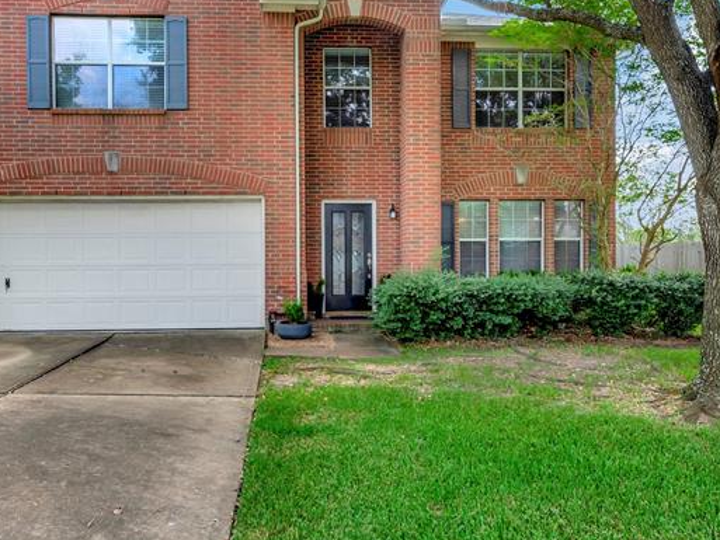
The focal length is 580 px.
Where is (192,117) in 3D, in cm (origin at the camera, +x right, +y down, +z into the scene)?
(-268, -246, 889)

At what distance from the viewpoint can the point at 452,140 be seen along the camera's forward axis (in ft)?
36.4

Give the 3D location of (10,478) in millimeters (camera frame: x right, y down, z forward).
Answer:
(-2051, 1205, 3377)

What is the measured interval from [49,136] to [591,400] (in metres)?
8.26

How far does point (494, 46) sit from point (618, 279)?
16.8 ft

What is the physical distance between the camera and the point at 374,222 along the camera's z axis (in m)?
10.4

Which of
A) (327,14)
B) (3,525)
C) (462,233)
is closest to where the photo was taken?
(3,525)

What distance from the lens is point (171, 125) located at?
885 cm

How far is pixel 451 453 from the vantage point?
13.2 feet

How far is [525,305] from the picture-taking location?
8488 millimetres

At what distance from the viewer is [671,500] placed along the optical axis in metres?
3.40

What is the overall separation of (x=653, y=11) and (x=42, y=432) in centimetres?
597

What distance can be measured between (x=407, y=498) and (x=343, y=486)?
391 mm

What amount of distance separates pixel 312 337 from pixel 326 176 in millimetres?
3027

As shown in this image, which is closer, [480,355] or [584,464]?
[584,464]

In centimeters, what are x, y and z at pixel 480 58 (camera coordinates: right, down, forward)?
(231, -416, 1110)

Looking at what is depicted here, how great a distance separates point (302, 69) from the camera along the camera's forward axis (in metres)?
9.68

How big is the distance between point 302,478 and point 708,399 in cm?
361

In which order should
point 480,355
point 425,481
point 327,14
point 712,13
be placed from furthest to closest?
point 327,14
point 480,355
point 712,13
point 425,481

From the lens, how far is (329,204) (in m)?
10.3

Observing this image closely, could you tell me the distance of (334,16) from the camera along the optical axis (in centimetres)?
942

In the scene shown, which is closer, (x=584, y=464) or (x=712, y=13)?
(x=584, y=464)
